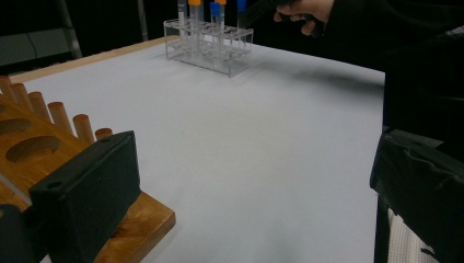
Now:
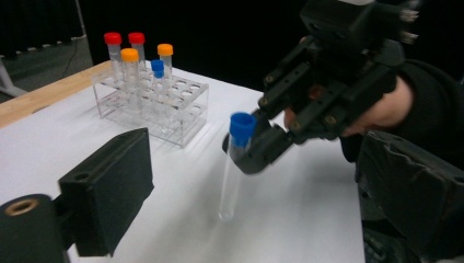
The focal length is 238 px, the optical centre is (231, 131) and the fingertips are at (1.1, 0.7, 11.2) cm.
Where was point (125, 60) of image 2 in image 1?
[190, 4]
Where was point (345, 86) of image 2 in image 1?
out of view
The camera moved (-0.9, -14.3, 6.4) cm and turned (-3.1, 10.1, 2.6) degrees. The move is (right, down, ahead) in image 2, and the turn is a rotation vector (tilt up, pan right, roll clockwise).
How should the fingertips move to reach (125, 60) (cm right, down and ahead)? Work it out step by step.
In image 1: (190, 4)
Lens distortion: small
Without the rotation = (190, 4) rotated by (3.1, -10.1, -2.6) degrees = (136, -17)
Parallax in y = -17 − 60 = -77 px
Pixels from centre = -17 − 131 = -148 px
Depth = (focal length × move down − pixels from centre × move ahead) / parallax = (238 × (-14.3) − (-148) × 6.4) / (-77) = (-3403.4 − (-947.2)) / (-77) = -2456.2 / (-77) = 31.9 cm
Right of the camera = (x − centre x) × depth / focal length = (125 − 231) × 31.9 / 238 = -14.2 cm
Down from the camera = (y − centre y) × depth / focal length = (60 − 131) × 31.9 / 238 = -9.5 cm
From the fingertips = (right, down, depth) − fingertips = (-14.2, -9.5, 31.9) − (1.1, 0.7, 11.2) = (-15.3, -10.2, 20.7) cm
Between the fingers? no
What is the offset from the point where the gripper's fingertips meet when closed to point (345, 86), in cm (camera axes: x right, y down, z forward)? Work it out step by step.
In image 1: out of view, so can't triangulate
Depth ≈ 16.1 cm
Right of the camera = (x − centre x) × depth / focal length = (345 − 231) × 16.1 / 238 = 7.7 cm
Down from the camera = (y − centre y) × depth / focal length = (86 − 131) × 16.1 / 238 = -3.0 cm
From the fingertips = (right, down, depth) − fingertips = (7.7, -3.0, 16.1) − (1.1, 0.7, 11.2) = (6.6, -3.7, 4.9) cm
Between the fingers? no
